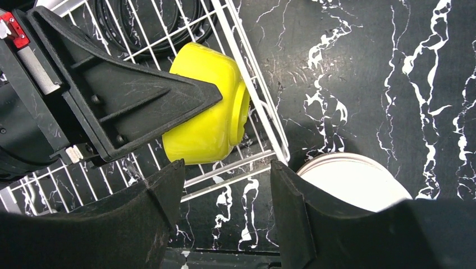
The side offset from the fingertips to the white bowl near [359, 179] works out to eleven centimetres right.
